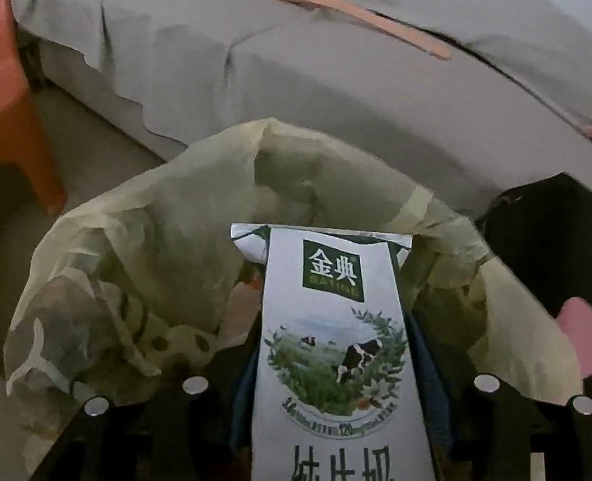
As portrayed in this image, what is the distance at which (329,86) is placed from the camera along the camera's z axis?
17.04 inches

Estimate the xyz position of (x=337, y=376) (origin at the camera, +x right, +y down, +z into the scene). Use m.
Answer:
(0.011, 0.039, 0.093)

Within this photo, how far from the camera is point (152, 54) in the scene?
551mm

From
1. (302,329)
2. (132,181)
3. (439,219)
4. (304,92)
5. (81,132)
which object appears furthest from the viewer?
(81,132)

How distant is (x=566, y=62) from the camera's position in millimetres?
612

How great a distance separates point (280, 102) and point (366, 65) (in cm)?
15.1

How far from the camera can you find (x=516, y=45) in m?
0.668

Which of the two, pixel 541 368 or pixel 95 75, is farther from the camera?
pixel 95 75

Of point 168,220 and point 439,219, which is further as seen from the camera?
point 439,219

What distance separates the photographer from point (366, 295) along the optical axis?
11.8 centimetres

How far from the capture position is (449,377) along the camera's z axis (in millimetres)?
76

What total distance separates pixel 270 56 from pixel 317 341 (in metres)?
0.470

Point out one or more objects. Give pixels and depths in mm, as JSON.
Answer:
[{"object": "pale yellow bag", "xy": [118, 272], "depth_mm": 127}, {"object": "grey covered sofa", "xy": [341, 94], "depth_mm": 429}]

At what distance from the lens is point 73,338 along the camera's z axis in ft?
0.321

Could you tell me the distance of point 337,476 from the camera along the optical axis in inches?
2.75

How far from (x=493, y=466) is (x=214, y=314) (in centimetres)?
15.9

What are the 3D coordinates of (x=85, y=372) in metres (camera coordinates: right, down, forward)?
(-0.075, 0.045, 0.097)

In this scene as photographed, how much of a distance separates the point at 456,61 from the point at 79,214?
747 millimetres
